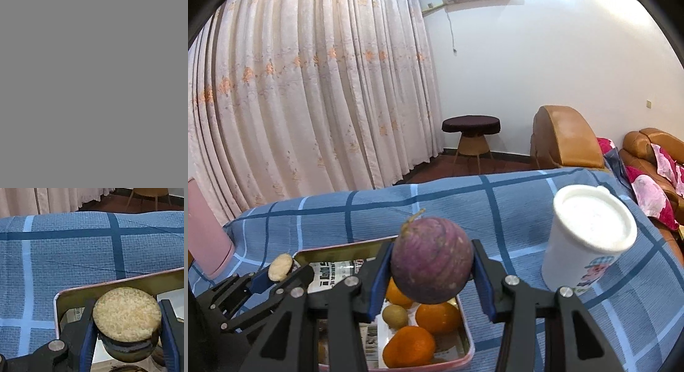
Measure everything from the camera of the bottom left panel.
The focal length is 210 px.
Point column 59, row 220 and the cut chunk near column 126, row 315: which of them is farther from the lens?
Point column 59, row 220.
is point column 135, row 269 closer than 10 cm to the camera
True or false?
False.
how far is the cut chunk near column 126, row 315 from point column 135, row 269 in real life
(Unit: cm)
13.8 cm.
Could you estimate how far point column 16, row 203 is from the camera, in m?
1.235 m.
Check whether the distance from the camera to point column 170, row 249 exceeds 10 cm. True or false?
True.
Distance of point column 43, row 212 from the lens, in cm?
144.6 cm.
